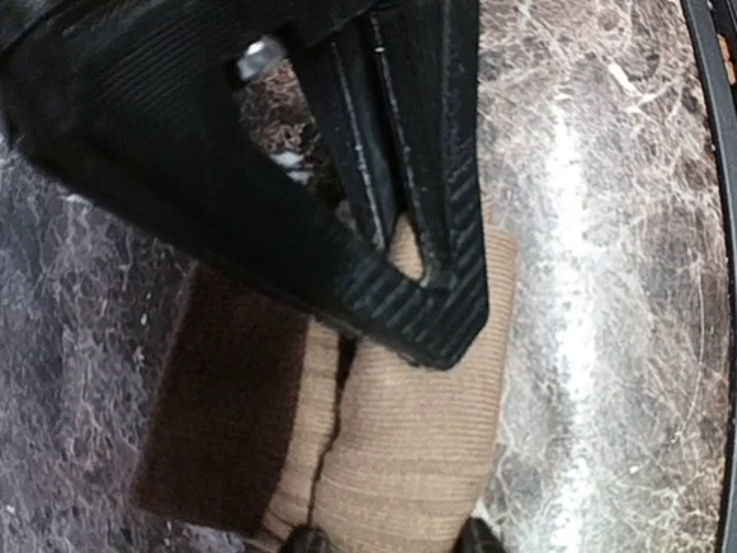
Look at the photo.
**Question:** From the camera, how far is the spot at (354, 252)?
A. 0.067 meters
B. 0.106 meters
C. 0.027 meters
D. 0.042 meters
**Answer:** A

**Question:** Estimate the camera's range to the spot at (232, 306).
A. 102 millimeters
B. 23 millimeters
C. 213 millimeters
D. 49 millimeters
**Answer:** A

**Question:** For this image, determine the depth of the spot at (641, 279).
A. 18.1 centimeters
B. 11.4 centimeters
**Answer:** B

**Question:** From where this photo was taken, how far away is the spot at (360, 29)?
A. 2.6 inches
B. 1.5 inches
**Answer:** A

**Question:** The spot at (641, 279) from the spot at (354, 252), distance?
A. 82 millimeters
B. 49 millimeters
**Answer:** A

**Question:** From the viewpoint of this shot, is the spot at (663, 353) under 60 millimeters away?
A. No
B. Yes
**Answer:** A

